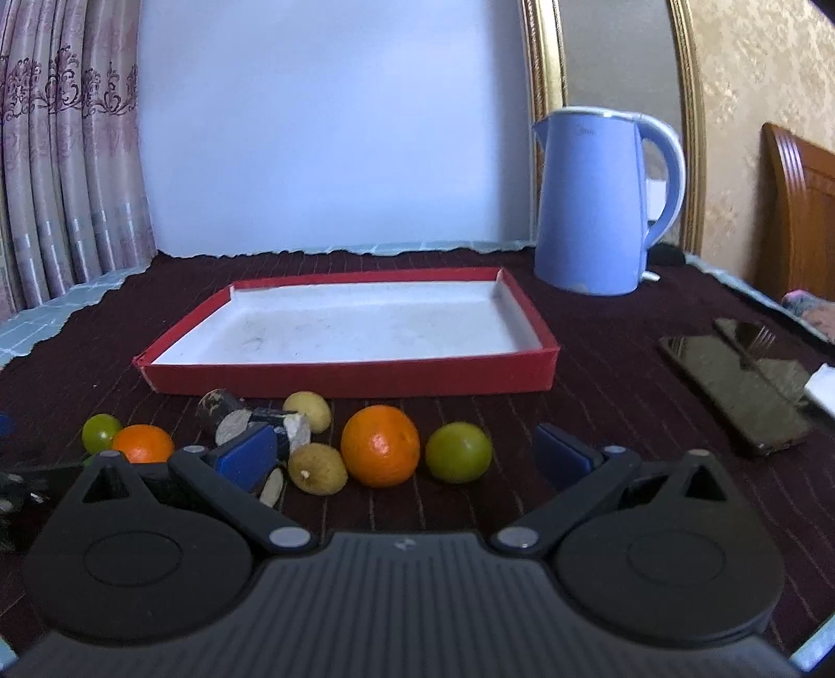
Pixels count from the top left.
### Is the green lime near x=459, y=450 small enough across to fit a 1 centimetre opening? Yes or no?
No.

### Which sits further from the lens, the blue kettle or the yellowish fruit near x=308, y=403?
The blue kettle.

